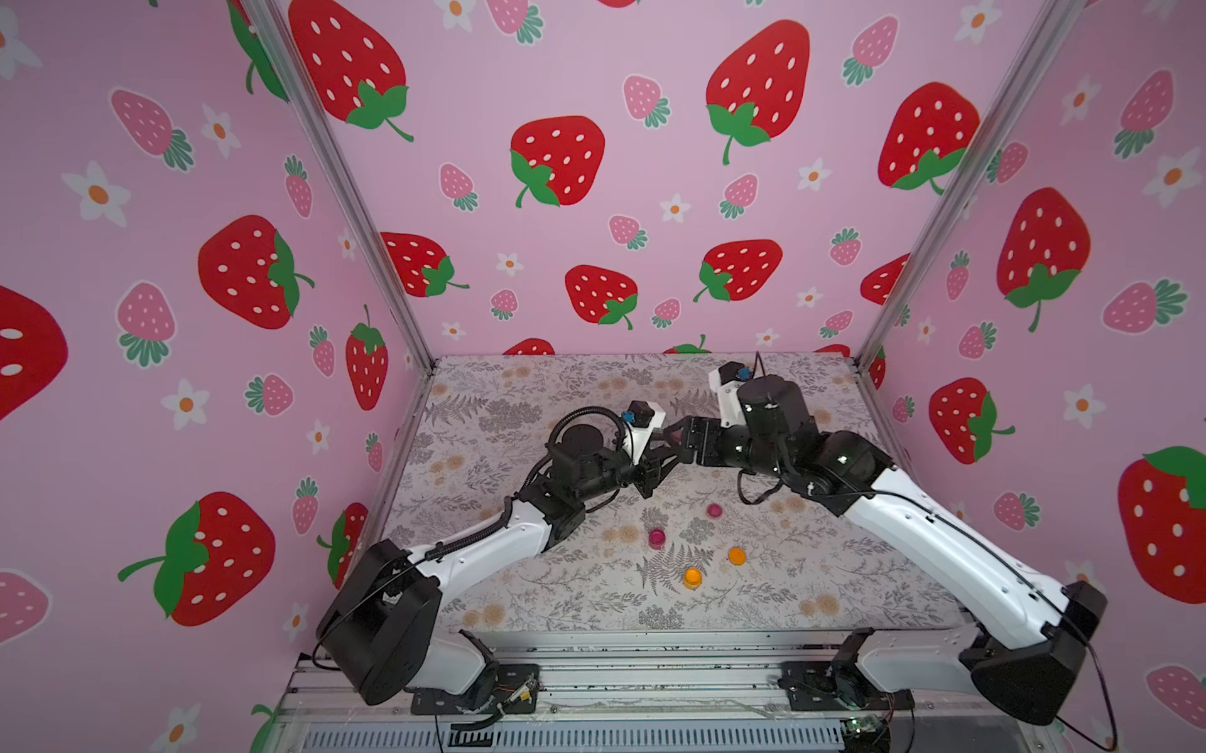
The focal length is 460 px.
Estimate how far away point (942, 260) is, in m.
0.983
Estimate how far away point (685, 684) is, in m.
0.772
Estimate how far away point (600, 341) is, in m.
1.226
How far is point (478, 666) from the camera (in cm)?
63.3
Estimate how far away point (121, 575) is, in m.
0.508
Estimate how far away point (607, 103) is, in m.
0.813
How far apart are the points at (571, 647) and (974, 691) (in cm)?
58.8
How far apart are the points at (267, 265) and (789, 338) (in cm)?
112.9
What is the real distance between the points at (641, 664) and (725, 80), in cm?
101.4
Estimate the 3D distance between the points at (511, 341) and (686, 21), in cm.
76.8
